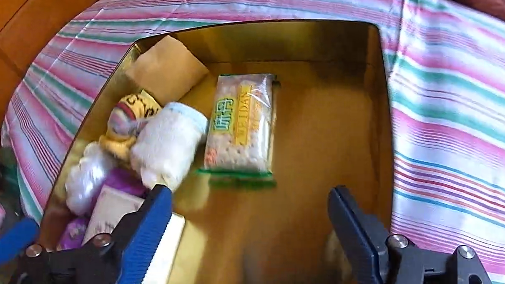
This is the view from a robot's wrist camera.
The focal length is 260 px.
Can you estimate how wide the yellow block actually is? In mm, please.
about 60 millimetres
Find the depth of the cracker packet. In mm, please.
about 209 millimetres
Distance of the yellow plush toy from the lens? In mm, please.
about 218 millimetres
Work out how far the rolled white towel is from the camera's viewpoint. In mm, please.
about 192 millimetres
